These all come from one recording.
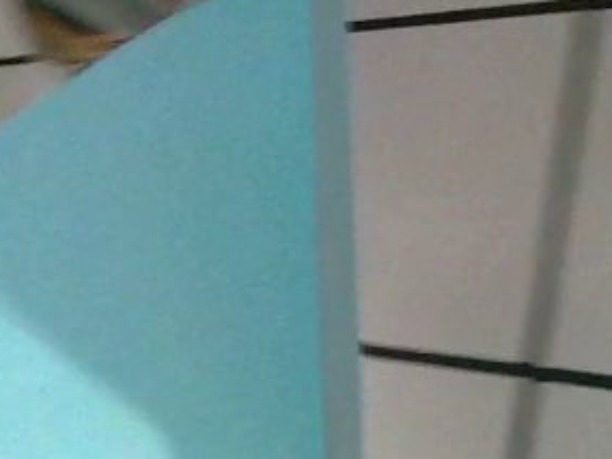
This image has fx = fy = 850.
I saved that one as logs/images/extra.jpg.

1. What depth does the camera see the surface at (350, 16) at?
roughly 276mm
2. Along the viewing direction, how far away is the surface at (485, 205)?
roughly 232mm
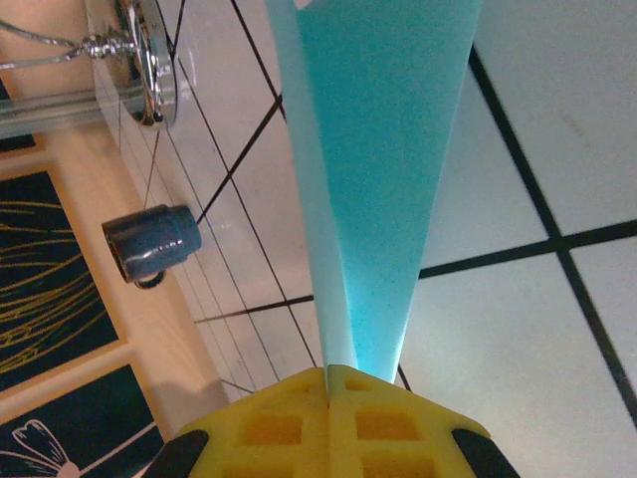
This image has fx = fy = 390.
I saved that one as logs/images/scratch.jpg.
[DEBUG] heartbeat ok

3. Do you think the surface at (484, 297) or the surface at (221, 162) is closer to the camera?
the surface at (484, 297)
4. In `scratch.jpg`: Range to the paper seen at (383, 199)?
roughly 145mm
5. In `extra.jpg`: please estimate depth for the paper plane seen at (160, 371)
roughly 118mm
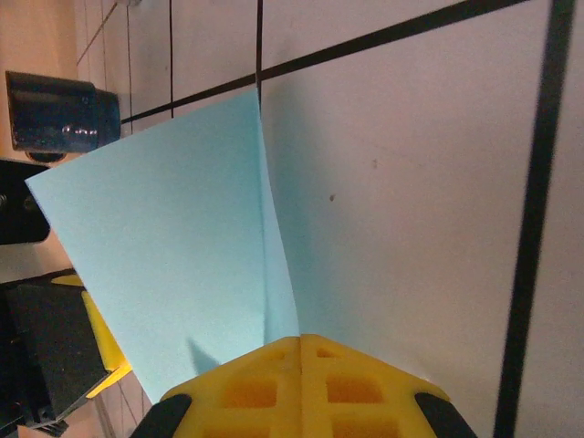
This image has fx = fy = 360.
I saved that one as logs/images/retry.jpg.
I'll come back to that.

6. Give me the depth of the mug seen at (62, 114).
roughly 296mm
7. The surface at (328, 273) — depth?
roughly 116mm
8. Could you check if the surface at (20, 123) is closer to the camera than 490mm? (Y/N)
Y
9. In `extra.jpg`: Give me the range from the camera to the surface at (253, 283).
roughly 113mm
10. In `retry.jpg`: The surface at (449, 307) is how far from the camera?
roughly 83mm
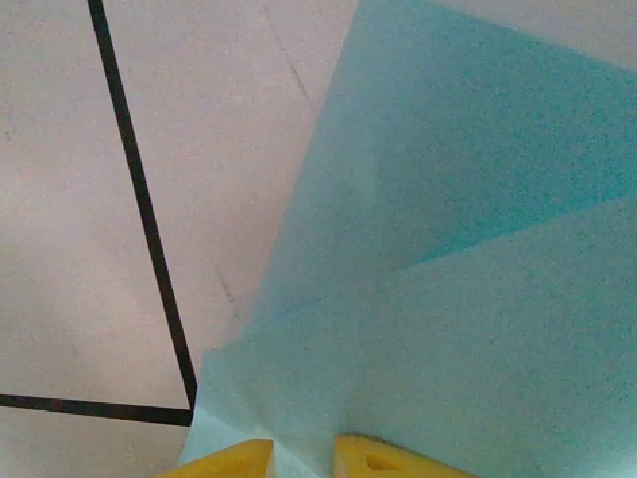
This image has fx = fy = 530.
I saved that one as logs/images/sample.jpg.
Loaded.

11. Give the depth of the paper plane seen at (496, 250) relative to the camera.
roughly 72mm
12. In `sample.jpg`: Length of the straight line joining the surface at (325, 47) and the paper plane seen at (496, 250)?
roughly 37mm
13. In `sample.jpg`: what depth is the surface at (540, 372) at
roughly 72mm
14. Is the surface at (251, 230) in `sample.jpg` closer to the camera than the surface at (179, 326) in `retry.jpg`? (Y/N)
Y
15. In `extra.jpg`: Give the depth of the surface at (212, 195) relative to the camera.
roughly 114mm
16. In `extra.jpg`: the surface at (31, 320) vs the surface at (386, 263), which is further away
the surface at (386, 263)
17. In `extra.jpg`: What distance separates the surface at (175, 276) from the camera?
roughly 116mm
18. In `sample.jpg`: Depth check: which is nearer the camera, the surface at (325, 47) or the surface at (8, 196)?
the surface at (325, 47)
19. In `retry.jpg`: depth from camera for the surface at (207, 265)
roughly 126mm
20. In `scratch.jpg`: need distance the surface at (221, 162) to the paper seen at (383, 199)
roughly 176mm
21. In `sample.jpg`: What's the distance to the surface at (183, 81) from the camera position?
roughly 92mm
